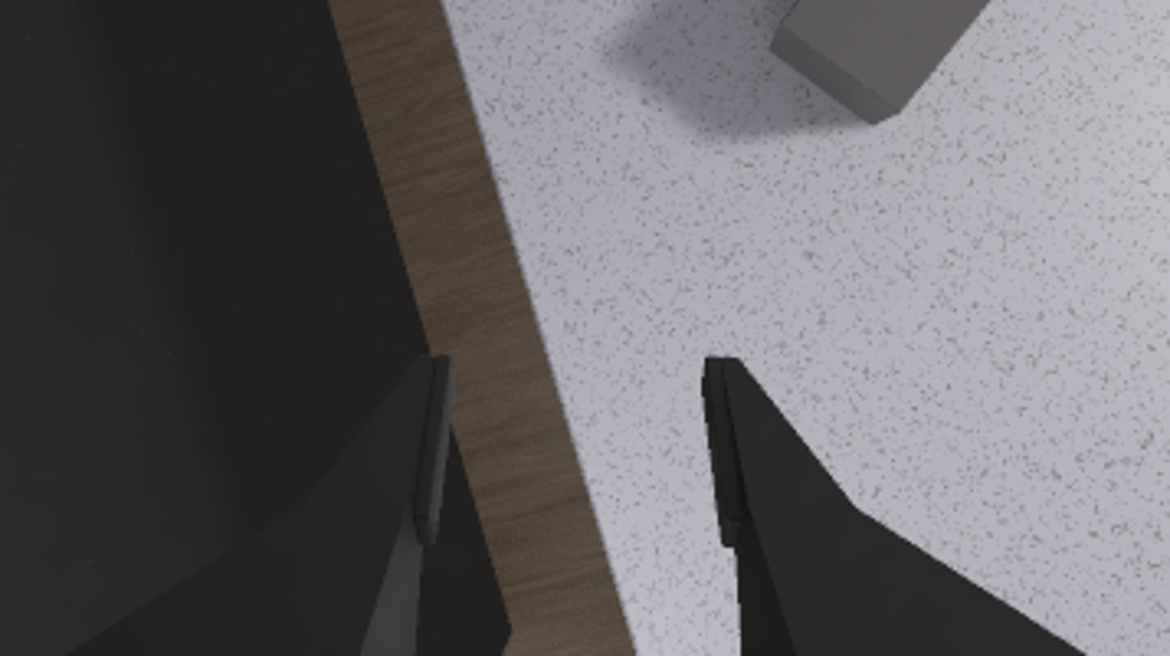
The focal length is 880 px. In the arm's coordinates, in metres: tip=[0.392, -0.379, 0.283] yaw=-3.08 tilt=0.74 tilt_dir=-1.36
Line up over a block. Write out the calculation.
Block: pixel (879, 18)
Going straight down, the gripper lands at: (661, 258)
Gap right in the image ≈ 0.084 m
Gap up in the image ≈ 0.093 m
Image right, in the arm's axes = (cos(yaw), sin(yaw)) = (cos(-3.08), sin(-3.08)) = (-0.998, -0.062)
Image up, in the arm's axes = (-sin(yaw), cos(yaw)) = (0.062, -0.998)
Move = gap right × image right + gap up × image up = 0.084 × (-0.998, -0.062) + 0.093 × (0.062, -0.998) = (-0.078, -0.098) m
Target = tip + move = (0.392, -0.379) + (-0.078, -0.098) = (0.314, -0.477) m
Distance to move = √((-0.078)² + (-0.098)²) = 0.125 m
Lined up to begin with (within 0.02 m)? 0.125 ≥ 0.02, so no
